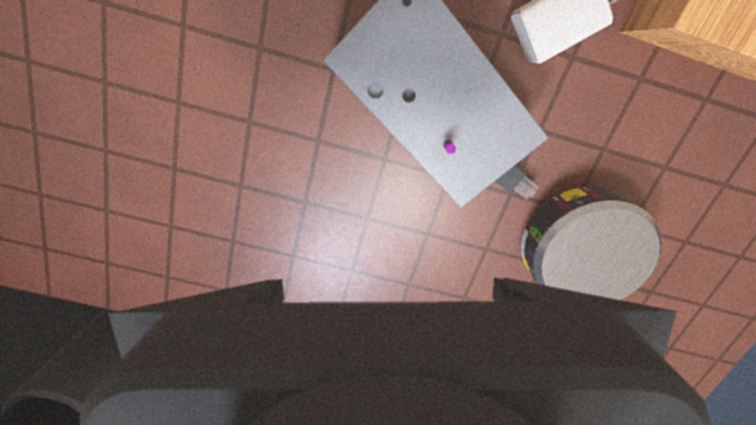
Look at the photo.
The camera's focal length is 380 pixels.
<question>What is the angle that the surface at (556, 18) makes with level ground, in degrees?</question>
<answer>0</answer>
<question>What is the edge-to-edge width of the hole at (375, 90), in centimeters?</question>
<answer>1</answer>
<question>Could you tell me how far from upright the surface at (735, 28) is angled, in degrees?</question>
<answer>90</answer>
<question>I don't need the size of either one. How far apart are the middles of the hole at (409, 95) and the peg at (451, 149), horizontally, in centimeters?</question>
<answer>4</answer>
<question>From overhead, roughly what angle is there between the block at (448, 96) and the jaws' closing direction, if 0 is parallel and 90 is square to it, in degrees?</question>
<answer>48</answer>
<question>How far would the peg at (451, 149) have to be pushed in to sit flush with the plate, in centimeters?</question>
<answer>1</answer>
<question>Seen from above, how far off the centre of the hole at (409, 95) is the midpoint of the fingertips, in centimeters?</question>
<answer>6</answer>
